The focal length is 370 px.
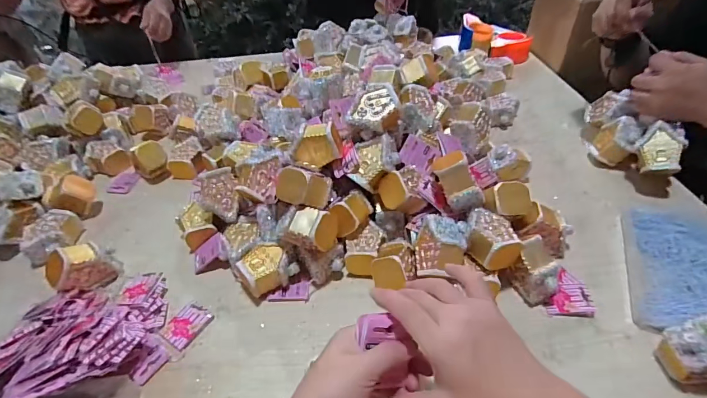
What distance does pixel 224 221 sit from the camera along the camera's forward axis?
580 mm

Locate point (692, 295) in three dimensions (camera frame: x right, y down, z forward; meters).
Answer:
(0.445, 0.126, 0.480)

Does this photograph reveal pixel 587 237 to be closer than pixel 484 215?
No

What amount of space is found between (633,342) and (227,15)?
250.0 centimetres

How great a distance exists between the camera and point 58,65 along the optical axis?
31.18 inches

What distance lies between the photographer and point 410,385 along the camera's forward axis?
0.311 metres

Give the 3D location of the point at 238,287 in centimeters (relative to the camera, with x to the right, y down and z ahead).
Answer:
(-17.2, 13.3, 54.9)

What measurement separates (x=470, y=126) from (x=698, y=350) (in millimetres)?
386

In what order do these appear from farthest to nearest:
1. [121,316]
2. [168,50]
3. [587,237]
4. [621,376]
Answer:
[168,50] → [587,237] → [121,316] → [621,376]

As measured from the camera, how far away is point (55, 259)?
1.631 feet

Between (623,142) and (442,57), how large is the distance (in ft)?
1.447

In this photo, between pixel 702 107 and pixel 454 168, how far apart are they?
41.5 centimetres

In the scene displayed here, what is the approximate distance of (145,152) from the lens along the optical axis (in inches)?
26.76

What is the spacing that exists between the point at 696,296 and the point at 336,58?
2.296ft

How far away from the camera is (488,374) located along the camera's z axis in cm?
25.7

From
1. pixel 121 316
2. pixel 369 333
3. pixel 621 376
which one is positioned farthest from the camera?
pixel 121 316

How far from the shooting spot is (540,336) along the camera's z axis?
18.47 inches

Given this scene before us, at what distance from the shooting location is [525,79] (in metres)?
0.995

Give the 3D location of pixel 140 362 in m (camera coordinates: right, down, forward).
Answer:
(-0.270, 0.207, 0.463)

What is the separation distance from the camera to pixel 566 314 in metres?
0.482

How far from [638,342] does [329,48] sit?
0.738 m

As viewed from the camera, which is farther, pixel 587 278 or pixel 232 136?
pixel 232 136

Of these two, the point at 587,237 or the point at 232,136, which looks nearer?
the point at 587,237
